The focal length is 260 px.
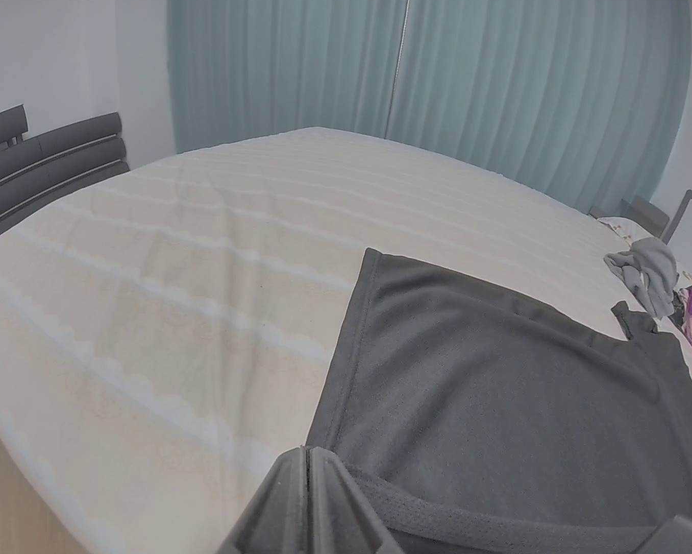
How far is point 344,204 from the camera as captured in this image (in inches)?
14.88

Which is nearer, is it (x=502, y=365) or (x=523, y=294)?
(x=502, y=365)

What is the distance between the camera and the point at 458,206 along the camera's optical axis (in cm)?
48.9

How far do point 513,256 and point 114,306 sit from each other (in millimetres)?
466

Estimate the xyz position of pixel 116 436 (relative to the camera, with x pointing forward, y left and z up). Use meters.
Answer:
(0.090, 0.119, -0.080)

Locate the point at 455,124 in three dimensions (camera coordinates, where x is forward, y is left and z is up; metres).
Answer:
(1.345, -0.611, 0.843)

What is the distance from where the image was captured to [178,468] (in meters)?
0.089

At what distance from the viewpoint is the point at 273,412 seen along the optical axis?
0.413 ft

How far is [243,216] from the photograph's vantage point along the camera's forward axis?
0.301m

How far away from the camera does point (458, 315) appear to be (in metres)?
0.213

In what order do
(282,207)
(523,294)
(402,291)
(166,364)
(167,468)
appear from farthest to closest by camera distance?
(282,207) > (523,294) > (402,291) > (166,364) > (167,468)

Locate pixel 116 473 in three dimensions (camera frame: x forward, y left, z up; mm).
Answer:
(77, 111, -93)

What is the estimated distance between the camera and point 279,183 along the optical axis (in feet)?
1.367

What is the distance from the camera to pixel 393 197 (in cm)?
44.4

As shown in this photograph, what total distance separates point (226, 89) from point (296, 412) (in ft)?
6.909

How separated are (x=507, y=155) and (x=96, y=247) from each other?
175.1 cm

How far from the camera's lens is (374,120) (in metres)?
1.454

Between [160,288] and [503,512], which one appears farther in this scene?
[160,288]

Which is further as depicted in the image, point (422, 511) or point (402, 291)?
point (402, 291)

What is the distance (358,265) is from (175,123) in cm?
235.7

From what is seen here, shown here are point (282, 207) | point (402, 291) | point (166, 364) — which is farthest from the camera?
point (282, 207)

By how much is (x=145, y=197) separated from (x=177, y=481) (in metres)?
0.387

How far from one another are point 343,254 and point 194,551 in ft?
0.829
